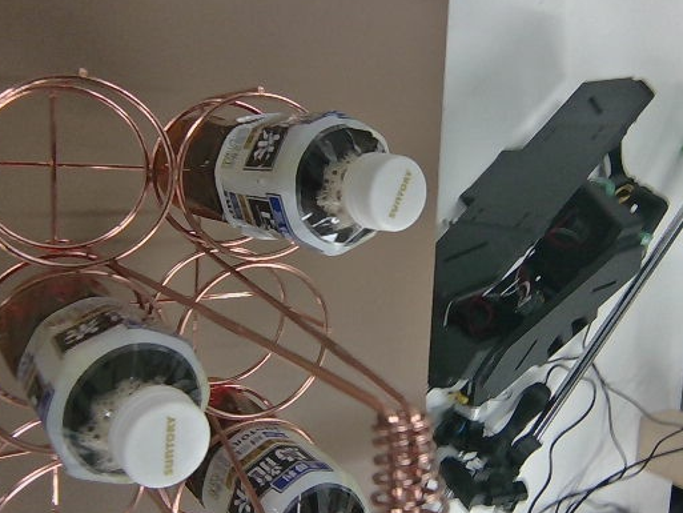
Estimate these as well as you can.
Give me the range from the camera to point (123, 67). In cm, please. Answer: about 45.5cm
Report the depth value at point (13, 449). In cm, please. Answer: about 45.5cm
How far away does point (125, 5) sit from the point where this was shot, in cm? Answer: about 45.0cm
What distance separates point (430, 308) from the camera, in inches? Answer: about 25.0in
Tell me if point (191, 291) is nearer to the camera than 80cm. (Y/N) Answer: Y
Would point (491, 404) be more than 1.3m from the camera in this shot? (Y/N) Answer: N
